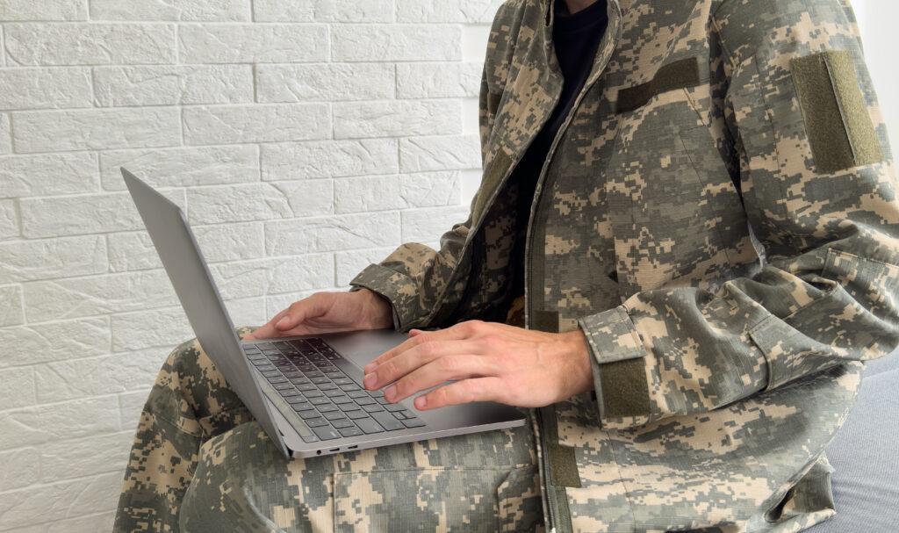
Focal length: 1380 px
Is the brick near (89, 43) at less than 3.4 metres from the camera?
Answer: yes
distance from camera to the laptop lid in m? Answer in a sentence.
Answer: It's 0.91 metres away.
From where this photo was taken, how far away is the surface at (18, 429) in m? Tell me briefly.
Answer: Roughly 1.43 metres from the viewpoint.
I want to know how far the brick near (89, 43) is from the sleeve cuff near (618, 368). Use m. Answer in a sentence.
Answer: That's roughly 0.72 metres.
